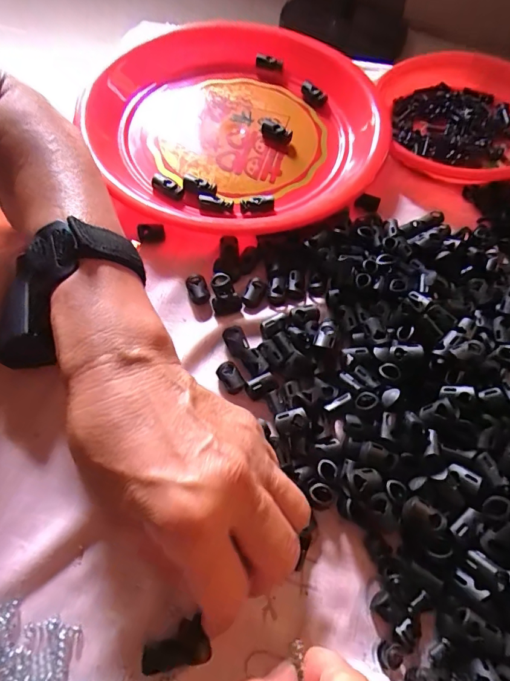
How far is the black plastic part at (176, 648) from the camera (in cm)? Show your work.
Opposite edges: (141, 663), (209, 640)
Physical span ≈ 3.6 cm
Span in the image = √((209 - 141)² + (663 - 640)²) = 72 px
Focal length ≈ 420 px
Depth = focal length · physical span / span in the image = 420 · 3.6 / 72 = 21.0 cm
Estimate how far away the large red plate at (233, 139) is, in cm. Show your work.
Opposite edges: (74, 119), (389, 119)
Physical span ≈ 28.1 cm
Span in the image = 389 - 74 = 315 px
Depth = focal length · physical span / span in the image = 420 · 28.1 / 315 = 37.5 cm
